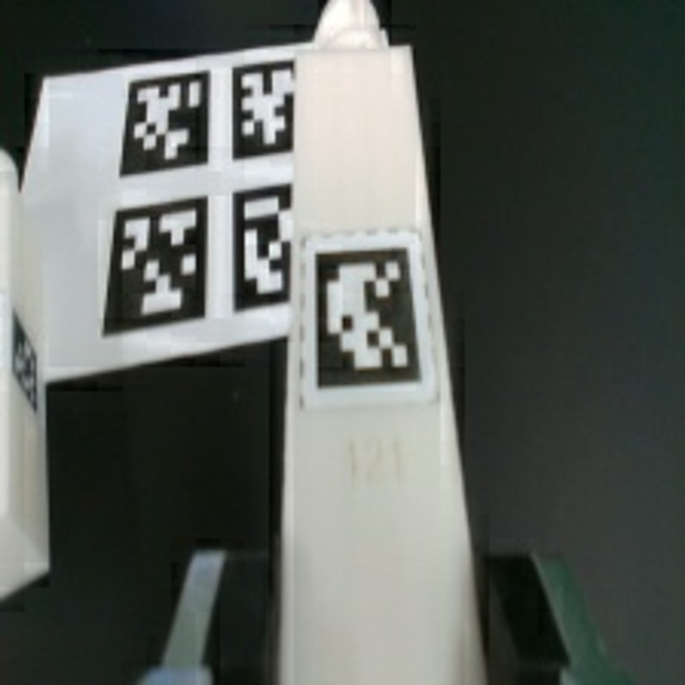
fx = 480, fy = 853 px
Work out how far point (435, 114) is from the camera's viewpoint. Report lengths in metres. 0.284 metres
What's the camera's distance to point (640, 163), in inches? 10.6 inches
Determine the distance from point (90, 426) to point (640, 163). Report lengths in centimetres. 29.1 centimetres
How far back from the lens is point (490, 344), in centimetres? 22.7 centimetres
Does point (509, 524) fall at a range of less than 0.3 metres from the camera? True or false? True
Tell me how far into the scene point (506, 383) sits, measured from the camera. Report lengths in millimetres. 219 millimetres
